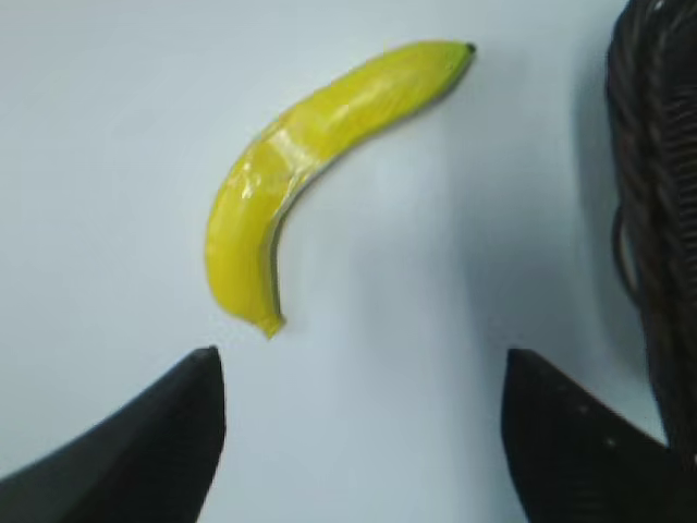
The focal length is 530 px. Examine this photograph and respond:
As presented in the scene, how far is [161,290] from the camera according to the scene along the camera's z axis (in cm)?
30.5

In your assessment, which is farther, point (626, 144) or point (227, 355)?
point (227, 355)

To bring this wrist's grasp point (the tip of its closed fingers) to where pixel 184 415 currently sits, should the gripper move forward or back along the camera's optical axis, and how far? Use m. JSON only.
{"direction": "back", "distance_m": 0.023}

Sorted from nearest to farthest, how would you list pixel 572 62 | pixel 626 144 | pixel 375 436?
pixel 626 144, pixel 572 62, pixel 375 436

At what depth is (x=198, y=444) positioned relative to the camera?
0.105 m

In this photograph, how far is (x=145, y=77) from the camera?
0.291 metres

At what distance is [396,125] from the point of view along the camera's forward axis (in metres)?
0.280

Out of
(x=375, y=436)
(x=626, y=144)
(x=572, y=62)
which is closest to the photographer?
(x=626, y=144)

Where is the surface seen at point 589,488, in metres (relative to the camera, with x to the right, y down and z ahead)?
(0.035, 0.036, 0.078)

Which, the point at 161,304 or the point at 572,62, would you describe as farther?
the point at 161,304

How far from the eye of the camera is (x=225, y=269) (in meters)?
0.272

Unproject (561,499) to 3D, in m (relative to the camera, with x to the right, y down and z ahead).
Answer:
(0.035, 0.042, 0.089)

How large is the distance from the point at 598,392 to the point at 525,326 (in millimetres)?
51

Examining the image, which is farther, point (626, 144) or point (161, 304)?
point (161, 304)

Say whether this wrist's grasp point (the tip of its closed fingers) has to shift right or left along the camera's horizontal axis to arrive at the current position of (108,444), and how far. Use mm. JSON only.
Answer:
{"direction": "left", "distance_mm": 38}

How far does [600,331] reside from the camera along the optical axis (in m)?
0.278

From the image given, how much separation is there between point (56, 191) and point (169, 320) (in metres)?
0.097

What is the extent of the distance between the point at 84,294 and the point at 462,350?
0.216 metres

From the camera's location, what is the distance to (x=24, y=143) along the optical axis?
0.304 meters

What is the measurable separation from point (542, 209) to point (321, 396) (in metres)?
0.156

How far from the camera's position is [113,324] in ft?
1.020

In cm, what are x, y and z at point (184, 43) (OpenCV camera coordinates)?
(-8.7, -10.6, 28.5)

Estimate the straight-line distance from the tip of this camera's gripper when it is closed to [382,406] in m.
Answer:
0.188

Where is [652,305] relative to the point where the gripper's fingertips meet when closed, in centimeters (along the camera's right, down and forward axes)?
(11.6, -0.8, 9.0)

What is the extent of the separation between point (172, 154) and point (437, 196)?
145 millimetres

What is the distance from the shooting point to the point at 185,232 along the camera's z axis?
11.77 inches

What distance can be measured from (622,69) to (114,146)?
0.251m
